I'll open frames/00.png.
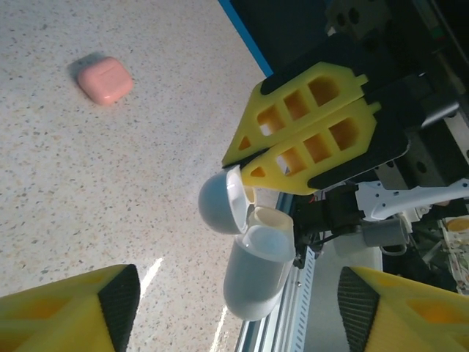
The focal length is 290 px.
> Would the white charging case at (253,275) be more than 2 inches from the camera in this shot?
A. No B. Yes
B
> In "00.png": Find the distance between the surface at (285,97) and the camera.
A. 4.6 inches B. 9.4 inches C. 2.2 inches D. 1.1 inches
A
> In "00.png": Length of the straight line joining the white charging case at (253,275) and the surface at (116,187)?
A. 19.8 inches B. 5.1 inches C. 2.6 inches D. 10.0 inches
D
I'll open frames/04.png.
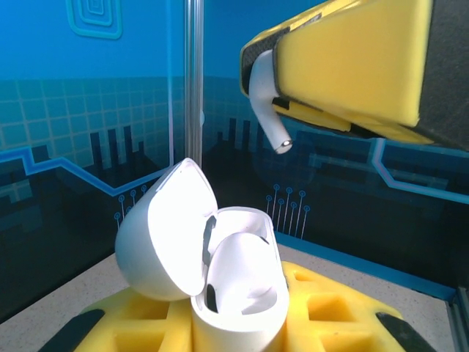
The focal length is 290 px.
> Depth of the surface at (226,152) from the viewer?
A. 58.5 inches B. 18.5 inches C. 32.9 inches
C
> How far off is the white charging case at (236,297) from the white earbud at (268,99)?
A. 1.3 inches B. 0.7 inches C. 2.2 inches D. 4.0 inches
C
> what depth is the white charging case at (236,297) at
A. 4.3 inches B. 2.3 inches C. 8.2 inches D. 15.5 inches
B
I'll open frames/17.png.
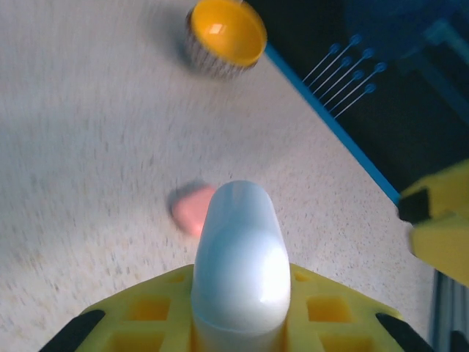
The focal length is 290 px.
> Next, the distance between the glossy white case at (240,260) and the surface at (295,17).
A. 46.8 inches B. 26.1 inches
B
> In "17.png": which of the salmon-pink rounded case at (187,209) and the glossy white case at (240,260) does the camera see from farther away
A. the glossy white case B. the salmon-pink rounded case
B
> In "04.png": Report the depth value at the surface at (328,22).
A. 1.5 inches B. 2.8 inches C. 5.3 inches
B
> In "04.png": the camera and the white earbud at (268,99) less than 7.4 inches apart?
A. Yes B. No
A
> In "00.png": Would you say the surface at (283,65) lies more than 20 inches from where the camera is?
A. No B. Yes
B
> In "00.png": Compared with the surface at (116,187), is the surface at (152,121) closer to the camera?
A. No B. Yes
A
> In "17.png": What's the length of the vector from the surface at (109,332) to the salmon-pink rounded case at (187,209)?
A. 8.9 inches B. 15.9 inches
A
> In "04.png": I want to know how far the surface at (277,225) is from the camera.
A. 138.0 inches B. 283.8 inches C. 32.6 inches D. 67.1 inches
C
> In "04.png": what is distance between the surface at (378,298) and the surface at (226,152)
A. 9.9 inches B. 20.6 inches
B
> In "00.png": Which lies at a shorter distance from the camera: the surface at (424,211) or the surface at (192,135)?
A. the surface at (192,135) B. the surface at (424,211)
A
